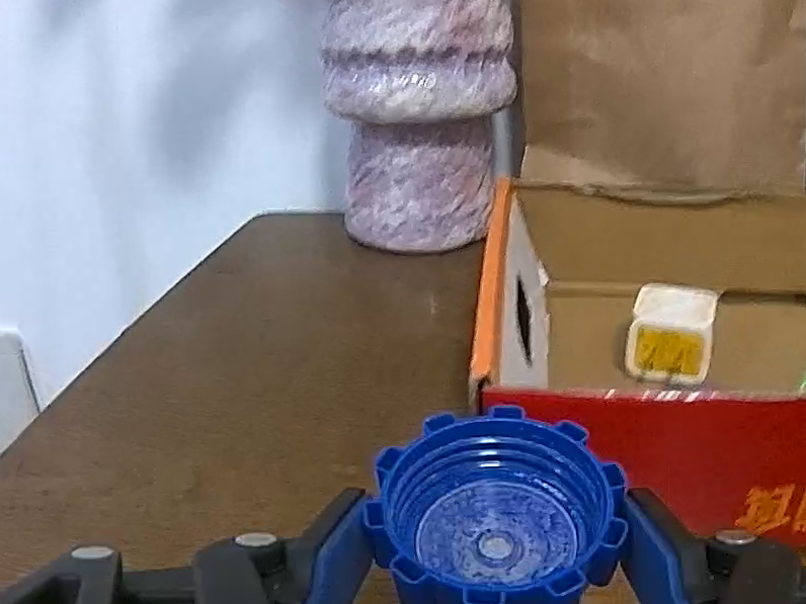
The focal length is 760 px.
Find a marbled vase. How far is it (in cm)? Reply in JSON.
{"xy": [415, 71], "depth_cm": 46.2}
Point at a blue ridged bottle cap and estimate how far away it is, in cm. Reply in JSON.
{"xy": [499, 523], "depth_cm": 15.5}
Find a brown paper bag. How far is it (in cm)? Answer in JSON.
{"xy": [661, 30], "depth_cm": 49.3}
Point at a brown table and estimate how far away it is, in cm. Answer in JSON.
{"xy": [221, 354], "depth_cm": 39.7}
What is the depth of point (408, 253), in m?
0.531
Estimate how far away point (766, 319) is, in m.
0.437
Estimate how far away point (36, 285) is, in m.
0.726
